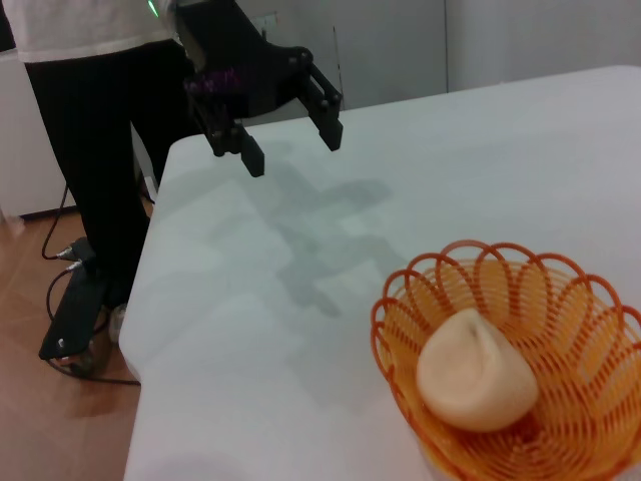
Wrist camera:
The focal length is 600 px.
(1) Is the spot at pixel 295,326 nearer to the point the photo was taken from than the spot at pixel 77,316?
[a] Yes [b] No
Solution: a
(2) What's the depth of the spot at pixel 405,21 in this frame?
[a] 13 feet [b] 3 feet [c] 6 feet [d] 28 feet
Solution: c
(3) The spot at pixel 534,196 or the spot at pixel 76,433, which one's closer?
[a] the spot at pixel 534,196 [b] the spot at pixel 76,433
Solution: a
(4) Could you estimate how far the spot at pixel 110,392 is from the camera?
[a] 11 feet [b] 5 feet
Solution: b
(5) Distance of the spot at pixel 76,433 relative to the spot at pixel 405,21?
[a] 5 feet [b] 3 feet [c] 2 feet
Solution: a
(6) I'd like the distance from the camera to the spot at pixel 590,461.
[a] 3 feet [b] 1 foot [c] 2 feet
Solution: b
